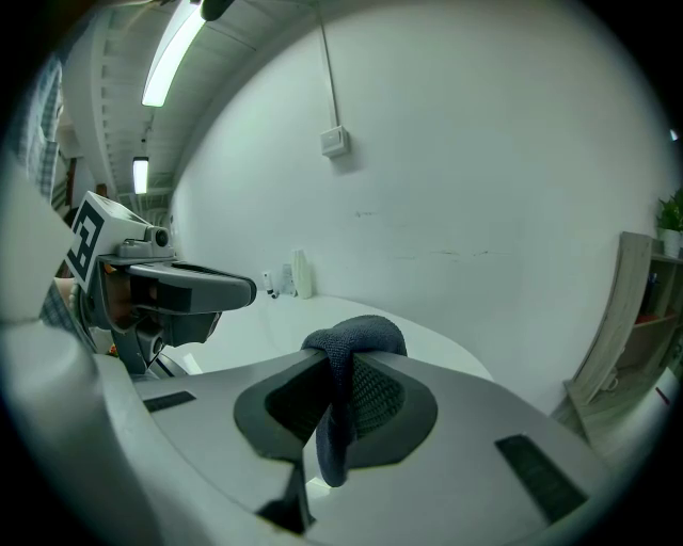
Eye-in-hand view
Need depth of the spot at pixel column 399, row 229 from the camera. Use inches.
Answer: about 19.0 inches
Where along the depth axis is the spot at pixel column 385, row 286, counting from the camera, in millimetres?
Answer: about 552 millimetres
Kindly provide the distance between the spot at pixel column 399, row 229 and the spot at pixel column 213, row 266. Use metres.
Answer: about 1.618 metres
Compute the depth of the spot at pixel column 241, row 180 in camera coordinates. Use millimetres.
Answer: about 801 millimetres
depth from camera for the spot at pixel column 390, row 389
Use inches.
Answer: about 2.5 inches
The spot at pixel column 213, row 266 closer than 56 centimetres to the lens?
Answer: no
